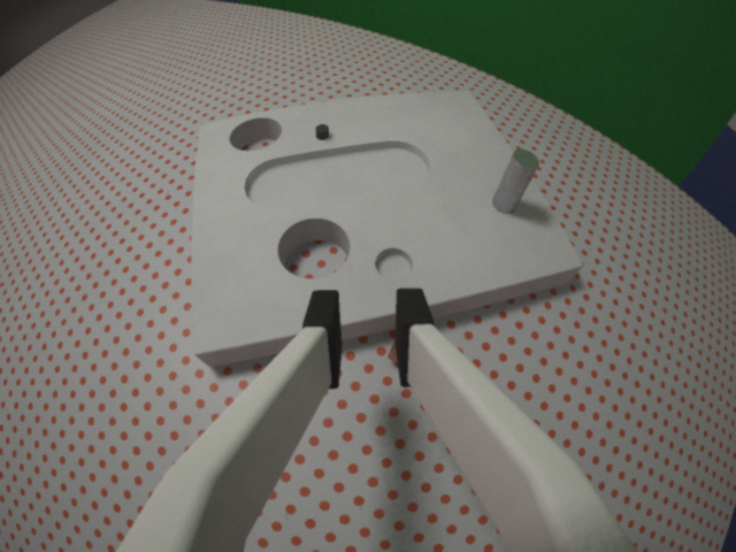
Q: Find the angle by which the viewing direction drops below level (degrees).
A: 61 degrees
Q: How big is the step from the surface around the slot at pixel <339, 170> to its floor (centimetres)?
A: 0.6 centimetres
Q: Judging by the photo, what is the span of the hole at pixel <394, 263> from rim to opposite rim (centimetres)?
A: 1.7 centimetres
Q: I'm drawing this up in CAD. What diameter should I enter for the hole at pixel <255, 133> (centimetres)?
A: 3.4 centimetres
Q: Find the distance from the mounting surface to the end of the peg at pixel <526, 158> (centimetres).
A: 3.5 centimetres
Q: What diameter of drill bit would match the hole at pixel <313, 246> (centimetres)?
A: 3.4 centimetres
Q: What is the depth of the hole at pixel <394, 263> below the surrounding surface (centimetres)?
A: 0.5 centimetres
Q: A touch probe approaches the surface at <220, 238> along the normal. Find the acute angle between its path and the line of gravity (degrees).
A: 0 degrees
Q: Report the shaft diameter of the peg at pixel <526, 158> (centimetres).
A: 1.4 centimetres
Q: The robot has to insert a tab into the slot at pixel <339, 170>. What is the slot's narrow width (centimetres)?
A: 3.8 centimetres
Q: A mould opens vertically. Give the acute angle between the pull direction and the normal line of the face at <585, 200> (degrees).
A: 0 degrees
